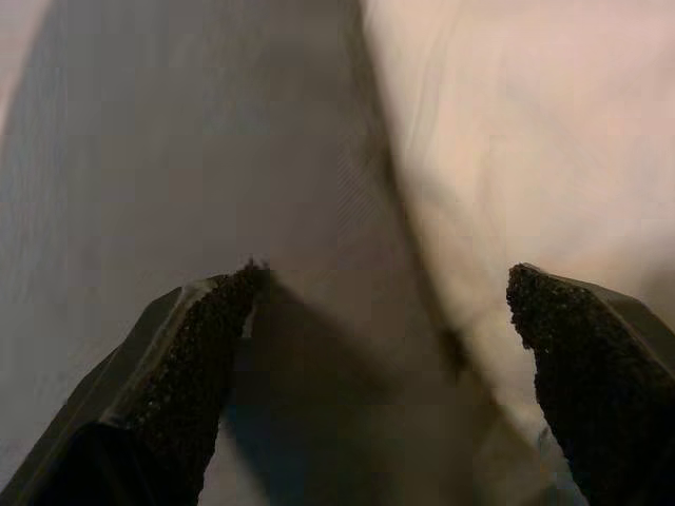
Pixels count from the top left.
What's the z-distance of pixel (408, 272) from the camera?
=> Roughly 127 millimetres from the viewpoint.
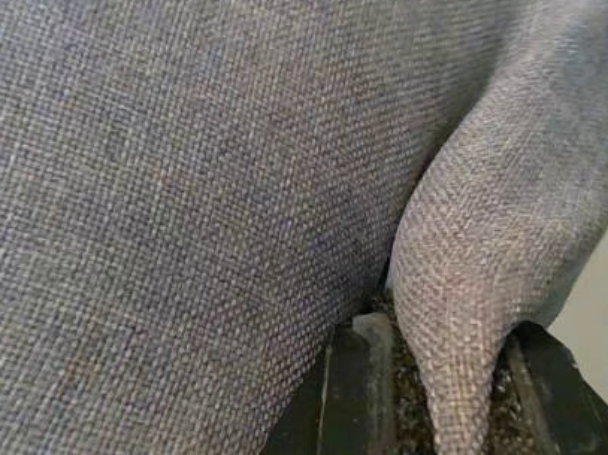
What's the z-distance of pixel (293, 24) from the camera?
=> Roughly 99 millimetres from the viewpoint.
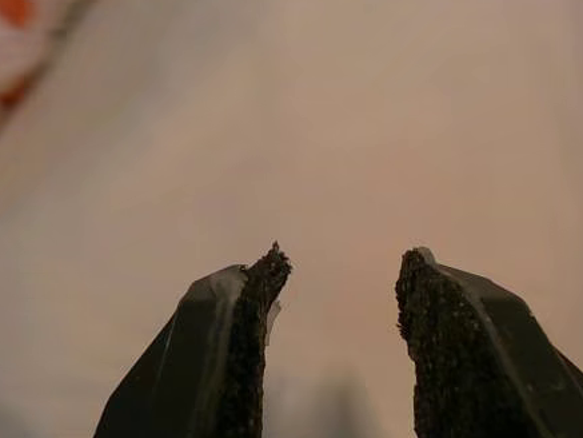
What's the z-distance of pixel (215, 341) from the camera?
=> Roughly 72 millimetres from the viewpoint.
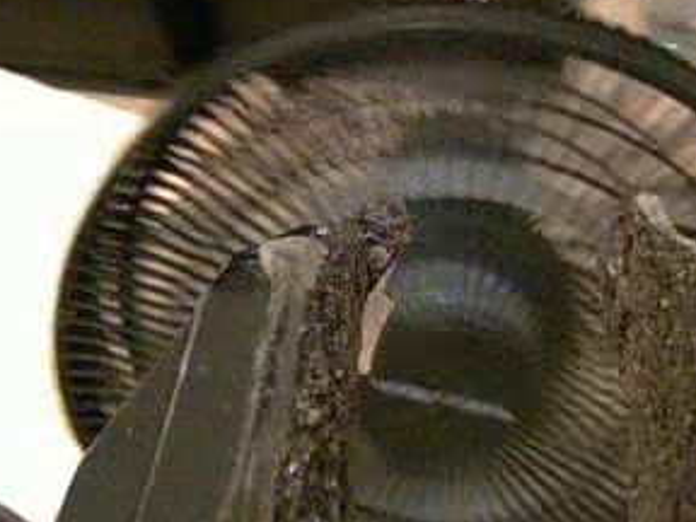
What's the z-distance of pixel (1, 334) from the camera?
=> Roughly 476 millimetres from the viewpoint.
